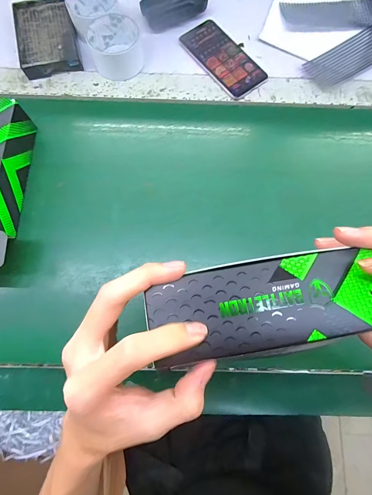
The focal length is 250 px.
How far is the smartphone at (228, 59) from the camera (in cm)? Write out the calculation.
Opposite edges: (192, 28), (253, 90)
True size across the line of sight ≈ 14.6 cm
Size in pixels = √((253 − 192)² + (90 − 28)²) = 87 px
Distance from the camera = focal length × true size / size in pixels = 250 × 14.6 / 87 = 42.0 cm
